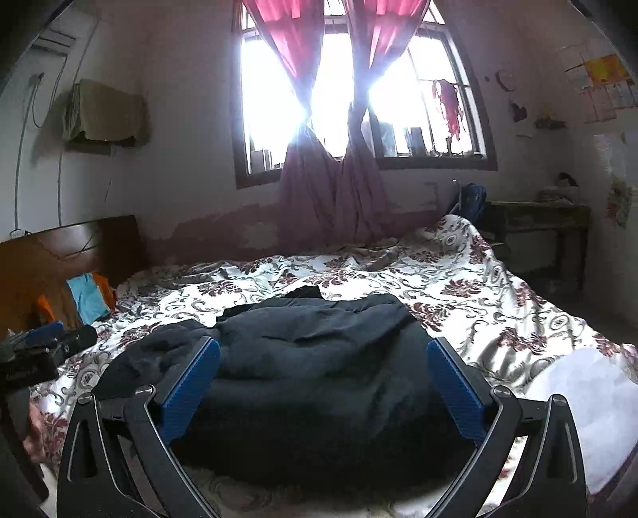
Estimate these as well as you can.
What's the range from the camera to pixel (317, 117), in m? Tell me briefly.
Close to 1.34 m.
What's the range from the camera to pixel (173, 118), in m? Tell me briefly.
Close to 1.28 m.
What's the range from the camera to pixel (198, 158), in m? Tell me briefly.
Close to 1.37 m.
What's the range from the camera to pixel (389, 81), in m? Tell me briefly.
Close to 1.26 m.
What's the range from the camera to pixel (345, 240), in m? Tell me briefly.
Close to 1.40 m.
What's the range from the camera to pixel (428, 338), in m? Tell me briefly.
Close to 0.31 m.
